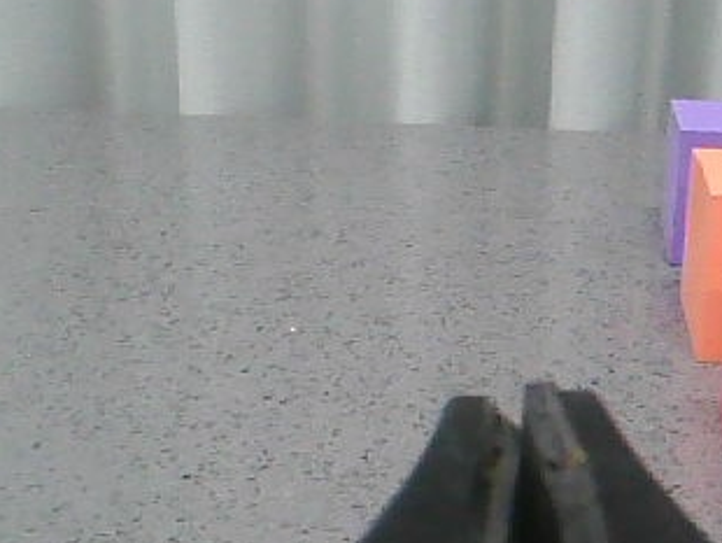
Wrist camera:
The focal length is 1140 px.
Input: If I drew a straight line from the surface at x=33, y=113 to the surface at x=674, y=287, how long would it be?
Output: It's about 44.3 cm.
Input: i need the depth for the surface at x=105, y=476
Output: It's 33.0 cm away.
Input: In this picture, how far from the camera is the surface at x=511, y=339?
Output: 40.7 cm or so.
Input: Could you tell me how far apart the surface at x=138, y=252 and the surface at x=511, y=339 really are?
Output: About 17.4 cm.
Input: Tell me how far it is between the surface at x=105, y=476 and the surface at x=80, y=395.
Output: Close to 5.3 cm.
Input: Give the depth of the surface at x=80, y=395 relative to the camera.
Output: Close to 37.7 cm.
